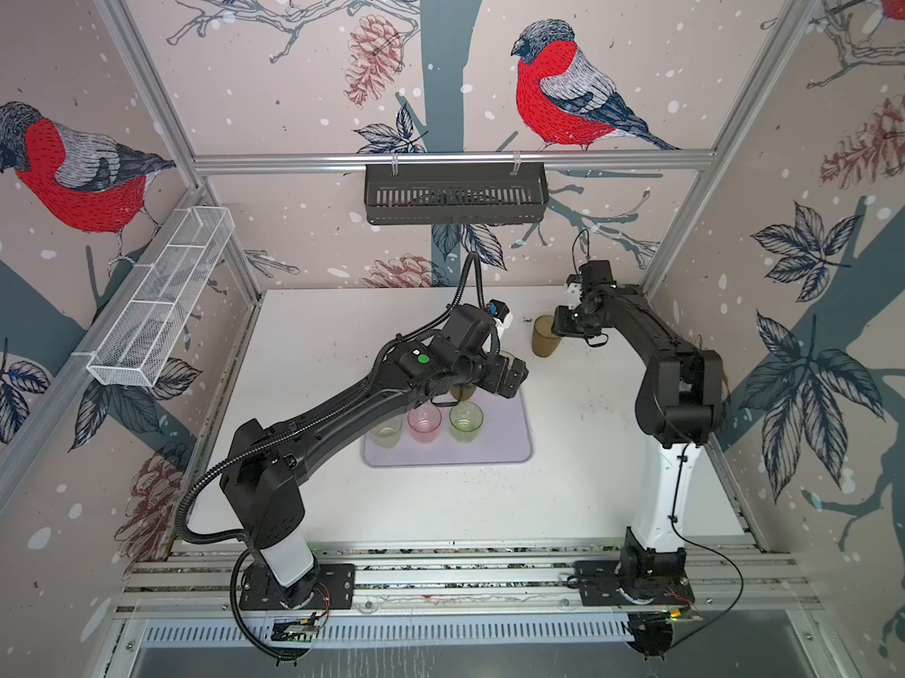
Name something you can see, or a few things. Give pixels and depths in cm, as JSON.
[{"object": "white wire mesh shelf", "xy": [139, 340], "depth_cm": 72.4}, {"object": "aluminium frame top rail", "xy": [205, 163], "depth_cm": 93.5}, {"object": "black hanging wire basket", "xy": [515, 193], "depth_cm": 95.2}]
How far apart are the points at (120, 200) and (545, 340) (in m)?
0.944
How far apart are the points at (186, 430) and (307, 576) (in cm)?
50.0
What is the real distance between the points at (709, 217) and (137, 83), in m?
1.294
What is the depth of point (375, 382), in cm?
51.7
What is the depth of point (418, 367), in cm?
55.0
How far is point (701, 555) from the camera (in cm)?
65.1
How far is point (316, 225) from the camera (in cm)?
109.9
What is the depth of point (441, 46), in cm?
80.1
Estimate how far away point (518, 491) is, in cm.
85.9
